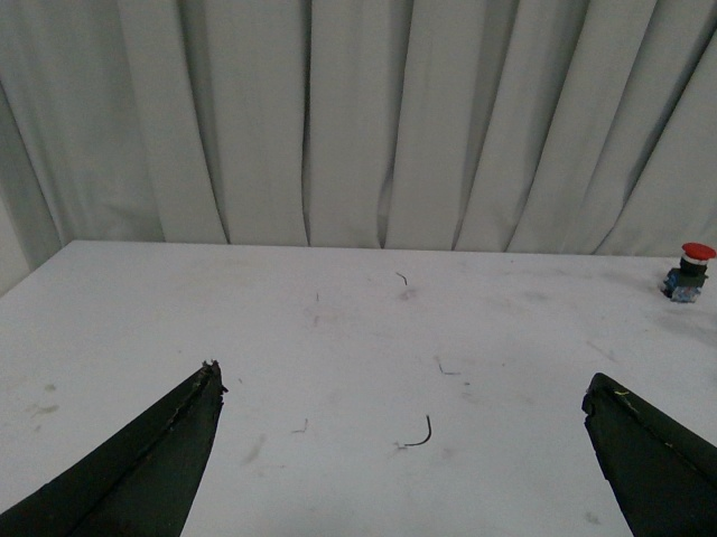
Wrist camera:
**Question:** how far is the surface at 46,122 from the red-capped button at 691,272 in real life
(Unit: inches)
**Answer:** 34.1 inches

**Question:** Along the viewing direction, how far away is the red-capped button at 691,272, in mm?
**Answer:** 583 millimeters

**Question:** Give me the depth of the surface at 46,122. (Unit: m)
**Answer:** 0.574 meters

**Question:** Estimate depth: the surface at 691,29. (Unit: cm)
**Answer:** 50.8 centimeters

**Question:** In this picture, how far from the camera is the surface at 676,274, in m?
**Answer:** 0.600 meters

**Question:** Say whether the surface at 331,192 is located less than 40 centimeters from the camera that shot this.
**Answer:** No

